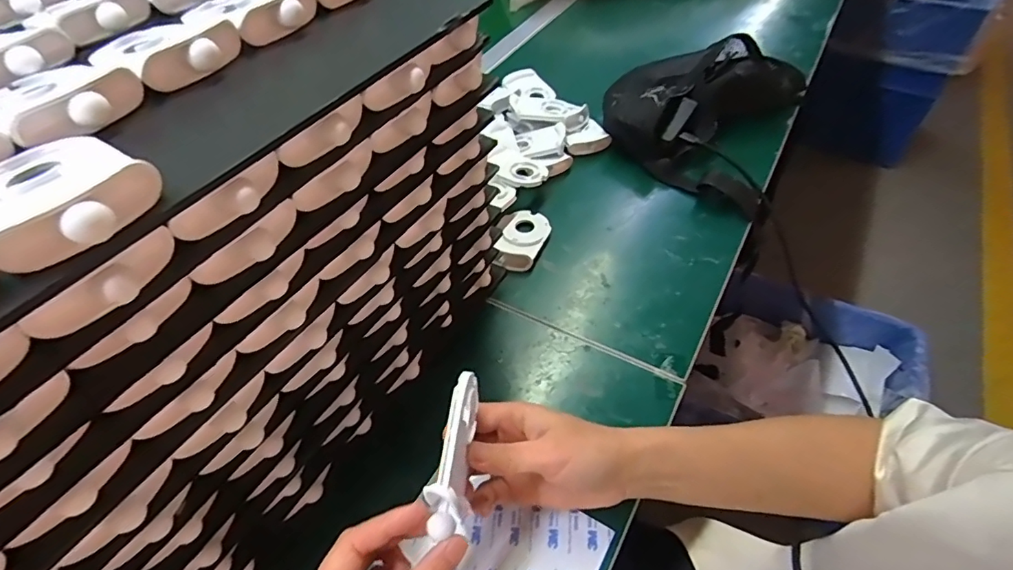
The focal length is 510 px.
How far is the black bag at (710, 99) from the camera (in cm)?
64.0
